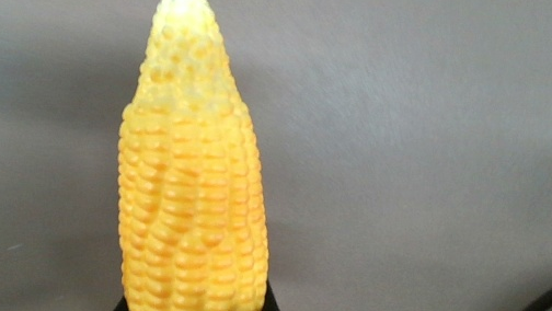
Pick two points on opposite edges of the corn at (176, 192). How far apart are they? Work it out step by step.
Physical size: about 4.1 cm
Edge pixels: (119, 196), (261, 187)
Size in pixels = sqrt((261 - 119)^2 + (196 - 187)^2) = 142 px
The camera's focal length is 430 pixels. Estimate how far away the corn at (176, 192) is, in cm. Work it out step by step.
Depth = focal length * physical size / size in pixels = 430 * 4.1 / 142 = 12.4 cm
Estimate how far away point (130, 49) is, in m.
0.196
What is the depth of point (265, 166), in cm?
20.3
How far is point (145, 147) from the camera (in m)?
0.115
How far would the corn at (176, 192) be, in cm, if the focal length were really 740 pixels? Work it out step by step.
Depth = focal length * physical size / size in pixels = 740 * 4.1 / 142 = 21.4 cm
